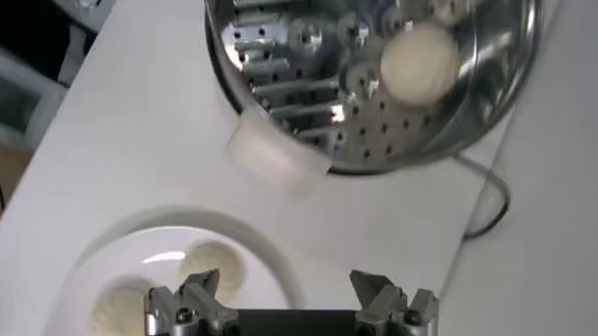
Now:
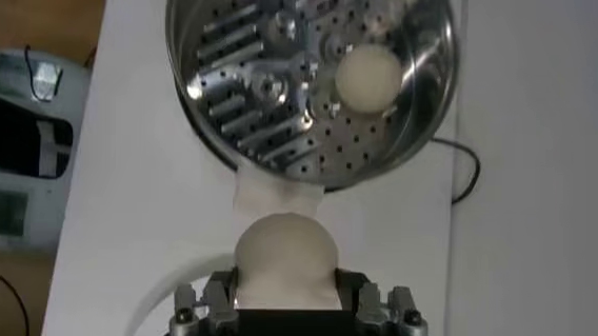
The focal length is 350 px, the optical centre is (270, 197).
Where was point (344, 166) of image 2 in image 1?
[362, 153]
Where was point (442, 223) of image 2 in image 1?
[445, 254]
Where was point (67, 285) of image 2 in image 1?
[37, 189]
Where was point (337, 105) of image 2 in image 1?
[375, 84]
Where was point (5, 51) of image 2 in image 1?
out of view
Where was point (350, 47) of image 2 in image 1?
[409, 24]
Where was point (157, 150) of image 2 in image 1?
[172, 79]
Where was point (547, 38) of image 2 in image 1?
out of view
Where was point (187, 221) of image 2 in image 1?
[180, 163]
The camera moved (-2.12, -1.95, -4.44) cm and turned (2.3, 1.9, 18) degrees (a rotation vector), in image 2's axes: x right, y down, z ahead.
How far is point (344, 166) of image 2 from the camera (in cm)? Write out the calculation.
Match in image 1: (362, 153)
Lens distortion: small
Without the rotation = (362, 153) rotated by (-2.3, -1.9, -18) degrees = (334, 143)
Disparity in y = 143 - 166 = -23 px
Pixels from centre = 143 - 197 = -54 px
Depth = (focal length * move down - pixels from centre * move ahead) / disparity = (350 * (-1.95) - (-54) * (-4.44)) / (-23) = (-682.5 - 239.76) / (-23) = -922.26 / (-23) = 40.1 cm
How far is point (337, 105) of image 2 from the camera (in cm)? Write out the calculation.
Match in image 1: (375, 84)
Lens distortion: small
Without the rotation = (375, 84) rotated by (-2.3, -1.9, -18) degrees = (324, 75)
Disparity in y = 75 - 105 = -30 px
Pixels from centre = 75 - 197 = -122 px
Depth = (focal length * move down - pixels from centre * move ahead) / disparity = (350 * (-1.95) - (-122) * (-4.44)) / (-30) = (-682.5 - 541.68) / (-30) = -1224.18 / (-30) = 40.8 cm
